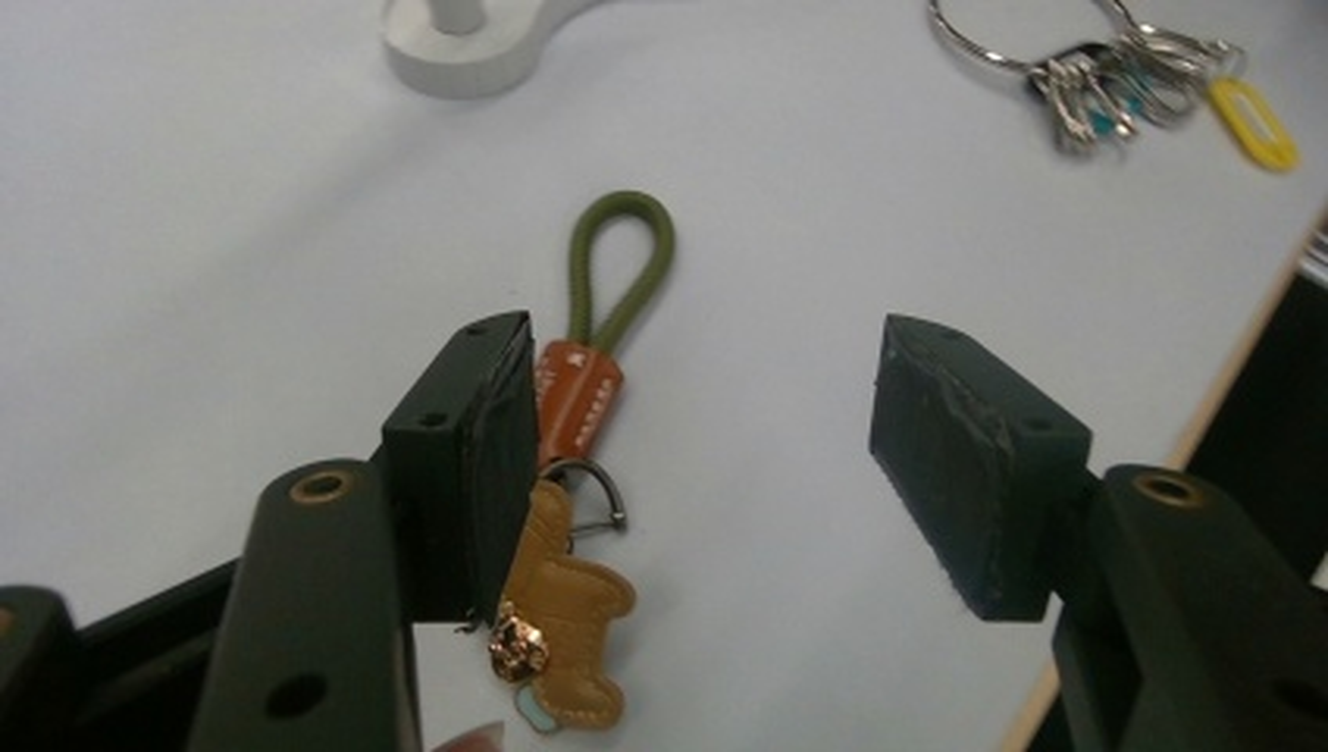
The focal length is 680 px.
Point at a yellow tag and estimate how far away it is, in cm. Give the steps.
Location: (1241, 108)
Edges: (1221, 80), (1288, 171)
Size in the image = √((1288 − 1221)² + (171 − 80)²) = 113 px
Actual size ≈ 4.6 cm
Depth = focal length × actual size / size in the image = 680 × 4.6 / 113 = 27.7 cm
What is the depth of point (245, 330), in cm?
20.5
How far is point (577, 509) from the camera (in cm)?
18.6
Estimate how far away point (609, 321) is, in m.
0.206
